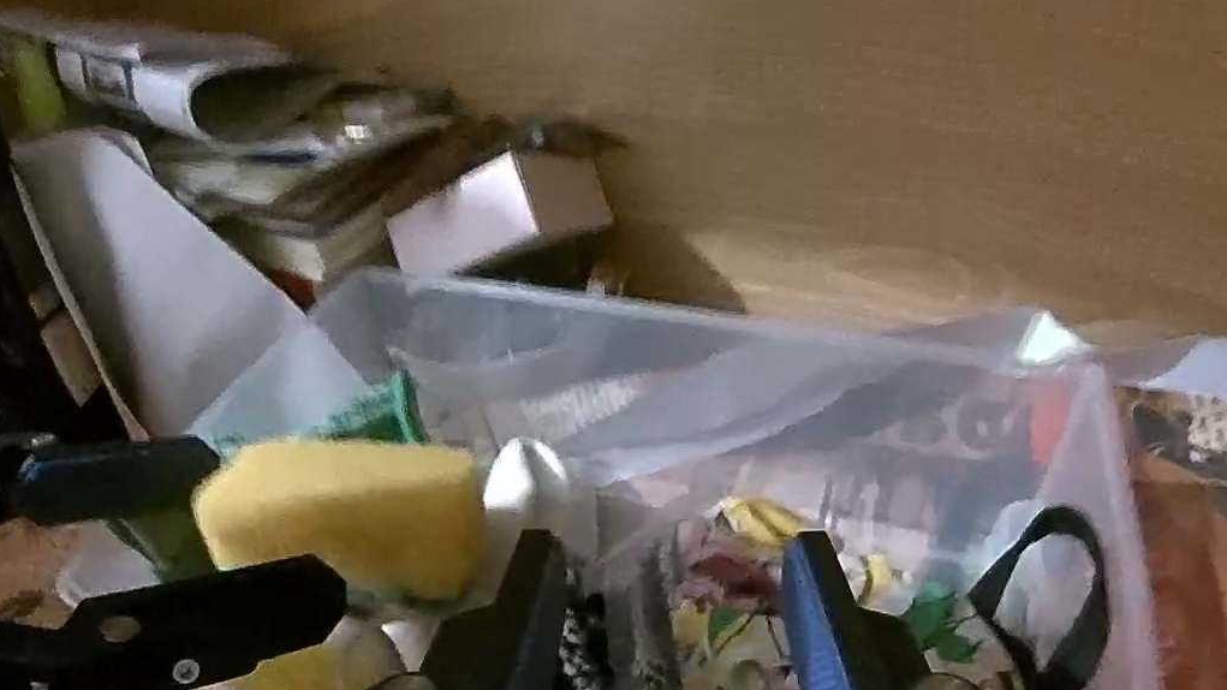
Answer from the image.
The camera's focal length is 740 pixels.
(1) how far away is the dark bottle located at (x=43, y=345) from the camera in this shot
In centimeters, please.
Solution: 24.3 cm
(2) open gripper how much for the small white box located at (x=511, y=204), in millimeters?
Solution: 37 mm
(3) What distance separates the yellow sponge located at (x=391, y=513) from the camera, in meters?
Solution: 0.152 m
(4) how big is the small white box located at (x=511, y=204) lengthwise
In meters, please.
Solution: 0.095 m
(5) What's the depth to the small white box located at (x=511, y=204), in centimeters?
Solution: 27.5 cm
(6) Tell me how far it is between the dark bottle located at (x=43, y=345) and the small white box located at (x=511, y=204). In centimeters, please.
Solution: 22.6 cm
